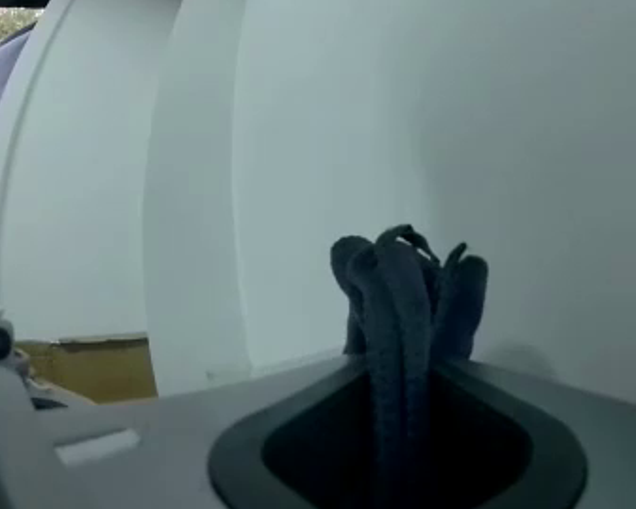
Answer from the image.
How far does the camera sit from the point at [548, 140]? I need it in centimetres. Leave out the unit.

10.7

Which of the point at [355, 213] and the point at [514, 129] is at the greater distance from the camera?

point at [355, 213]

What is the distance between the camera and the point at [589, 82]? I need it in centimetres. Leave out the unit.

8.1

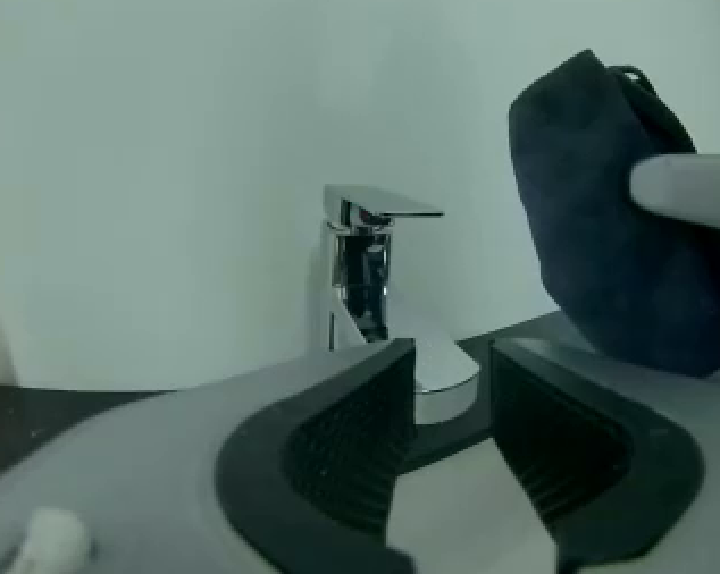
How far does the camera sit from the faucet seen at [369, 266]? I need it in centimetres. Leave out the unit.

23.3

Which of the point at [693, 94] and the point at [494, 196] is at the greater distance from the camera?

point at [693, 94]

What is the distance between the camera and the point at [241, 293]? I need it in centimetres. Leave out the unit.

28.8

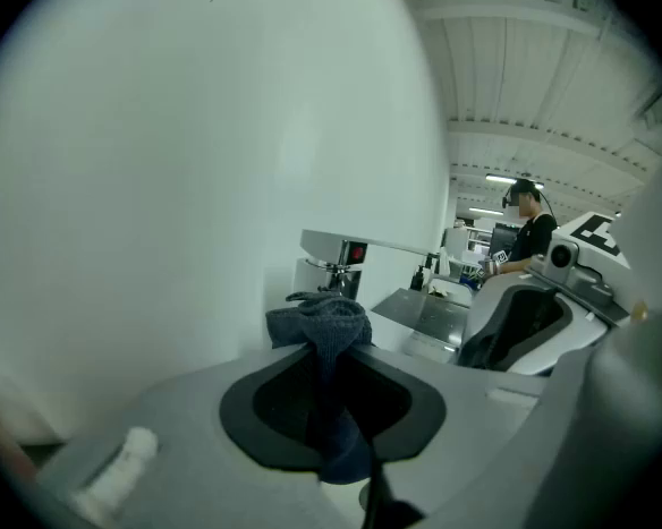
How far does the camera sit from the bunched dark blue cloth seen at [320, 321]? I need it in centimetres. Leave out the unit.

9.8

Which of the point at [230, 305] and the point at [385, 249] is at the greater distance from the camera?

point at [385, 249]

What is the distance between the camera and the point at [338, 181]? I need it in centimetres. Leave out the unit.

22.6

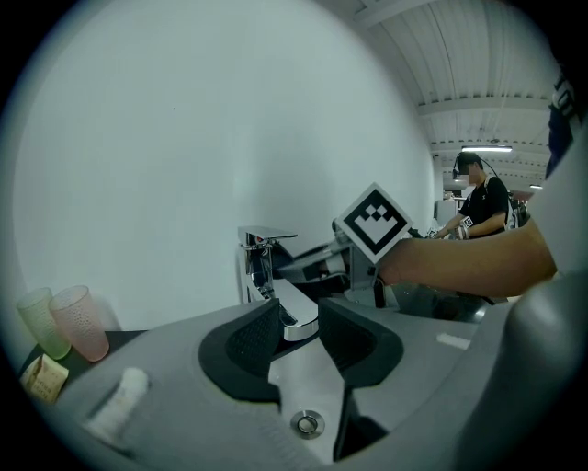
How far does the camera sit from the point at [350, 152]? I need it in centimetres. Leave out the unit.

39.9

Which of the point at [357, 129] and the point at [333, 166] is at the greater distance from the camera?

point at [357, 129]

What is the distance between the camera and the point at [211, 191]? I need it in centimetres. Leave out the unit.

20.6

